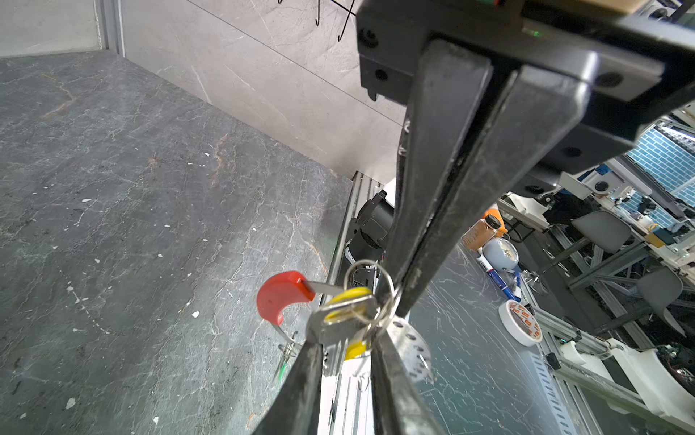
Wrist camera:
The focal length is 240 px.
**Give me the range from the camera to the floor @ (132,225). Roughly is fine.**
35 cm

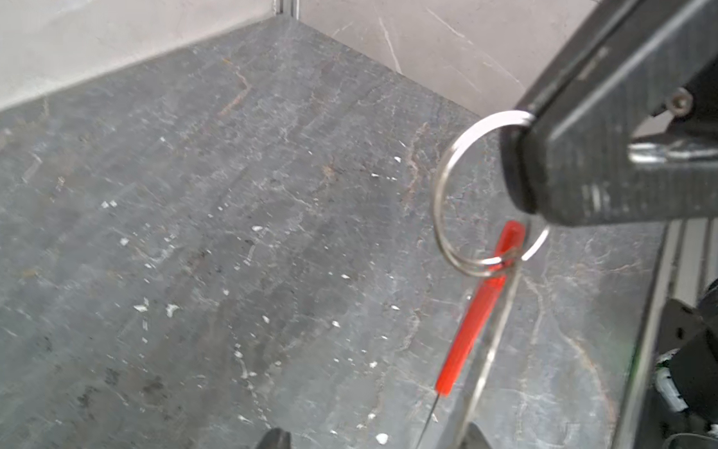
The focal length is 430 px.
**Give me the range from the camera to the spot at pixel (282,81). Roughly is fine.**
65 cm

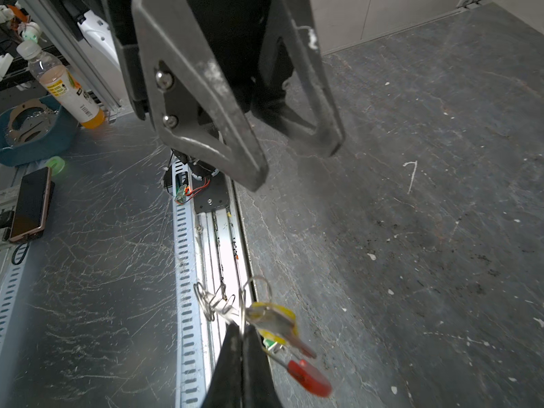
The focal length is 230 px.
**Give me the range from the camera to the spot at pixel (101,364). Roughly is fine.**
33 cm

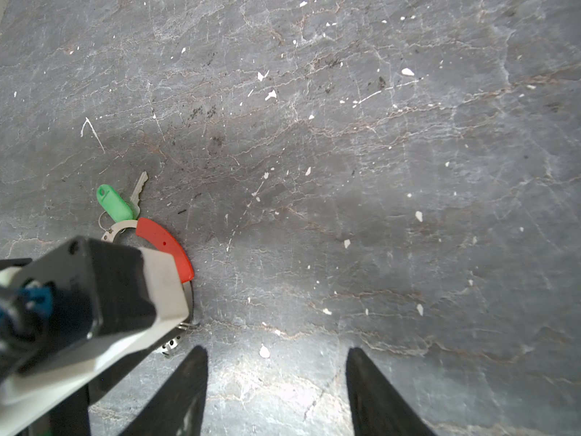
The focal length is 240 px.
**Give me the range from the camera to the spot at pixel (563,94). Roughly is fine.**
16 cm

